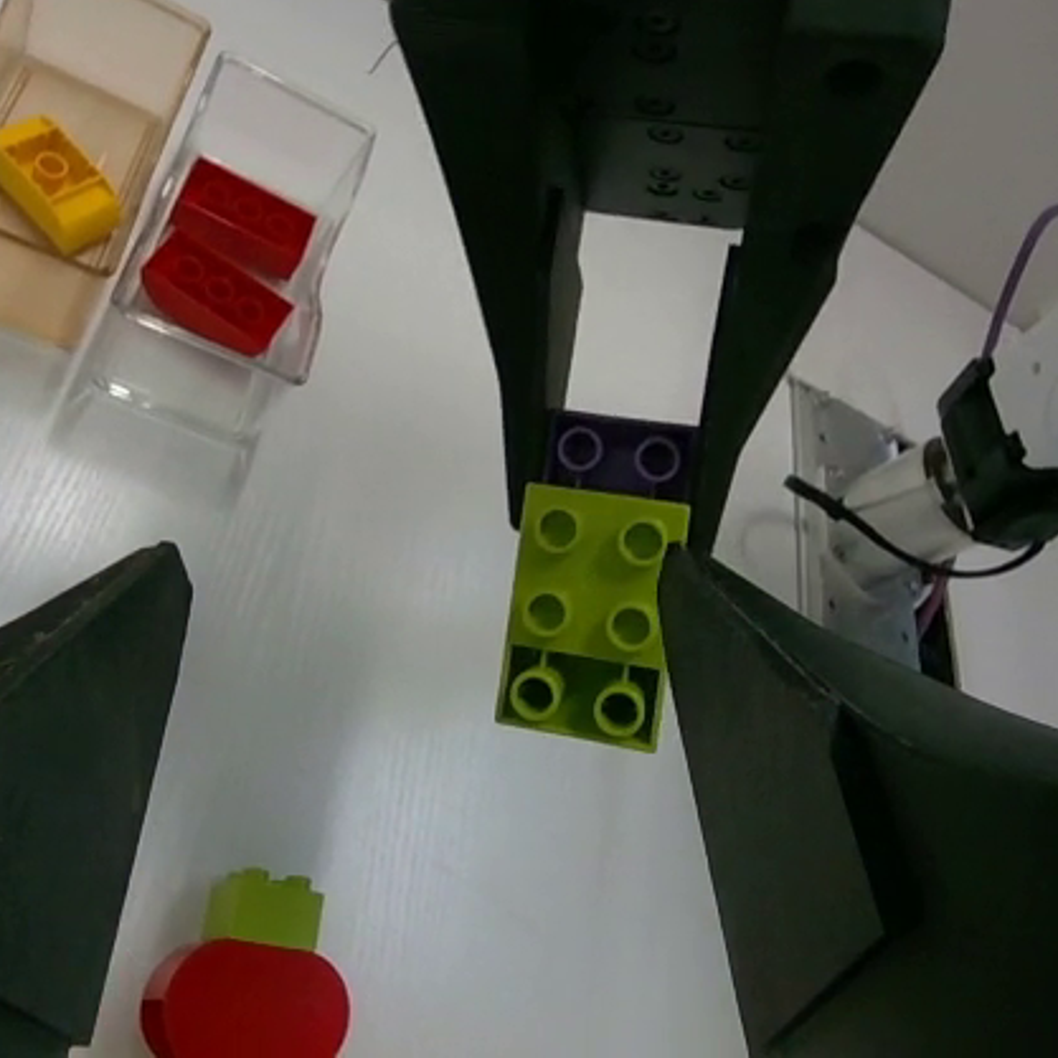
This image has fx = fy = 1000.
what depth is the lime green lego at (254,907) at -> Approximately 33.3 cm
Compute the real length of the lime green lego at (254,907). -> Approximately 3.9 cm
